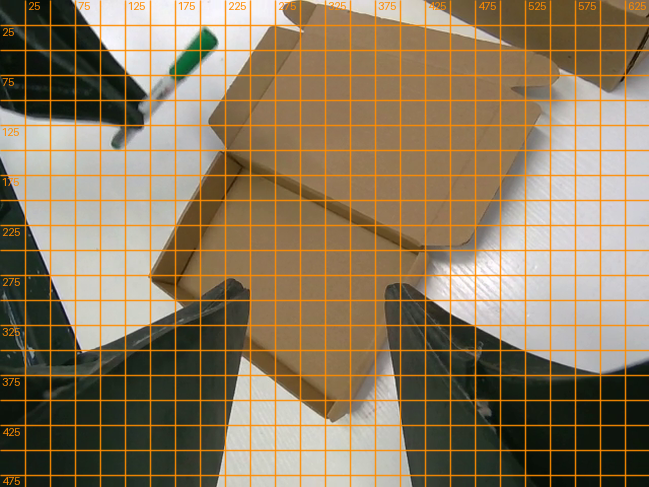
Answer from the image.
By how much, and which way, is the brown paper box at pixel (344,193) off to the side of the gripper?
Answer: Right 1.9 cm
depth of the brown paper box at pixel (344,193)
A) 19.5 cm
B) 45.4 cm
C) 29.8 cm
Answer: C) 29.8 cm
